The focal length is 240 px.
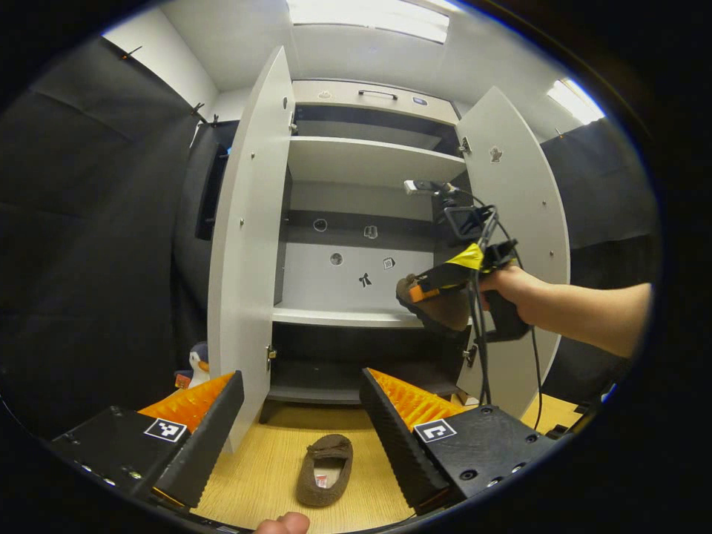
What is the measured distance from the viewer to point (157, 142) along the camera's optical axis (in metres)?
0.508

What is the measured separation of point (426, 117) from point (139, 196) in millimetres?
924

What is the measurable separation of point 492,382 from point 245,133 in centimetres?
59.2

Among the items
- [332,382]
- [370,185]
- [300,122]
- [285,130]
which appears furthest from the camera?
[370,185]

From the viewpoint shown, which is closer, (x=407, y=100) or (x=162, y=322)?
(x=407, y=100)

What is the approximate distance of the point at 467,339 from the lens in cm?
49.1

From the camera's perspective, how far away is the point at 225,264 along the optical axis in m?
0.186

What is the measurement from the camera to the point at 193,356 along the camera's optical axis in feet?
1.357

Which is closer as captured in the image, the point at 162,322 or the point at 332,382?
the point at 332,382

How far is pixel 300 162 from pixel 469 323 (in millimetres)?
633

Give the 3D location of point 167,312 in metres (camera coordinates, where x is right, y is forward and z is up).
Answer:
(-0.652, 0.623, -0.186)

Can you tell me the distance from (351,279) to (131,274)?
710 millimetres

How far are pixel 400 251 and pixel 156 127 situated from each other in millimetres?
1028

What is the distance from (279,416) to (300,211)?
667 mm

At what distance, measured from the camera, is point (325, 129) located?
0.621 meters

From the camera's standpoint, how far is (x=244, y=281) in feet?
0.811

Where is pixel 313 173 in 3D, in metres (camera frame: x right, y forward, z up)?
(-0.120, 0.667, 0.325)

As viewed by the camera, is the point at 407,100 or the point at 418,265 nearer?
the point at 407,100

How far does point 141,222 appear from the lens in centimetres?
51.1

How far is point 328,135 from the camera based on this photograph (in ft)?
2.137

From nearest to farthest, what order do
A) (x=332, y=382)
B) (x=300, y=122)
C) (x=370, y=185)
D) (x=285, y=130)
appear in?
(x=285, y=130), (x=332, y=382), (x=300, y=122), (x=370, y=185)

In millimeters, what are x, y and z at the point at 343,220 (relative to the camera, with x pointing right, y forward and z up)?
(-35, 734, 166)

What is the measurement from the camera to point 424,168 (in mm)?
592
